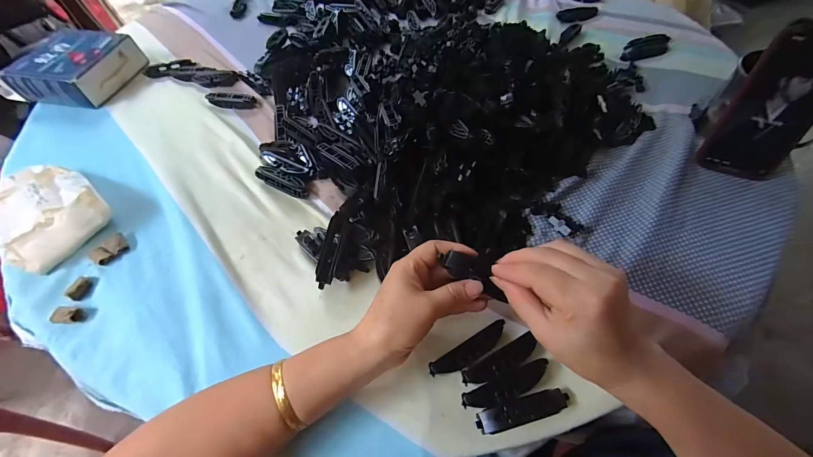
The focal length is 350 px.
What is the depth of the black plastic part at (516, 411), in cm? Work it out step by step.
Opposite edges: (476, 426), (568, 395)
True span ≈ 7.9 cm
Span in pixels = √((568 - 476)² + (426 - 395)²) = 97 px
Depth = focal length × true span / span in pixels = 350 × 7.9 / 97 = 28.5 cm
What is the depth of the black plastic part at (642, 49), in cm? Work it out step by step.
Opposite edges: (620, 56), (669, 46)
True span ≈ 8.3 cm
Span in pixels = √((669 - 620)² + (56 - 46)²) = 50 px
Depth = focal length × true span / span in pixels = 350 × 8.3 / 50 = 58.1 cm
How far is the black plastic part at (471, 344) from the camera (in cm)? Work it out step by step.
Opposite edges: (429, 372), (504, 323)
True span ≈ 8.1 cm
Span in pixels = √((504 - 429)² + (372 - 323)²) = 90 px
Depth = focal length × true span / span in pixels = 350 × 8.1 / 90 = 31.5 cm
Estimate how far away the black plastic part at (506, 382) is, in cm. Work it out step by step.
Opposite edges: (461, 404), (548, 363)
True span ≈ 8.1 cm
Span in pixels = √((548 - 461)² + (404 - 363)²) = 96 px
Depth = focal length × true span / span in pixels = 350 × 8.1 / 96 = 29.5 cm
